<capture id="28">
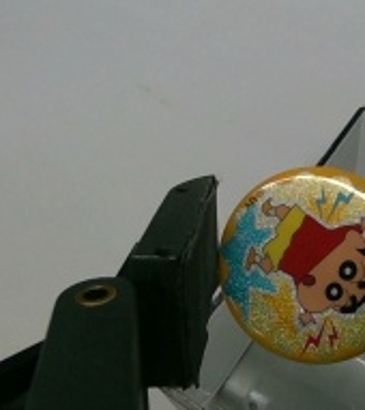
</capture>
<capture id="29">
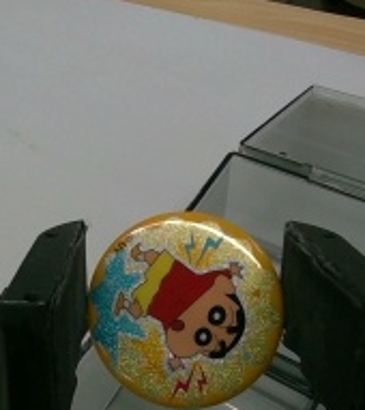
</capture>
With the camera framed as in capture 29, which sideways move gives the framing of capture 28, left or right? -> Left
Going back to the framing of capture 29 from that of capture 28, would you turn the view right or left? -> Right
